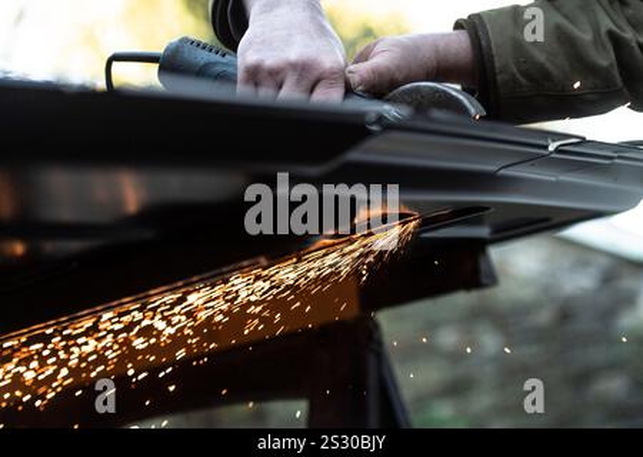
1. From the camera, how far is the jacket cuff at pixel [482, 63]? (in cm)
The camera is 156.7 centimetres from the jacket cuff at pixel [482, 63].
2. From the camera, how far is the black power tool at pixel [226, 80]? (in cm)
The camera is 141.0 centimetres from the black power tool at pixel [226, 80].
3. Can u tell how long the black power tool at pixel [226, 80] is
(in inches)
Probably 13.1 inches.
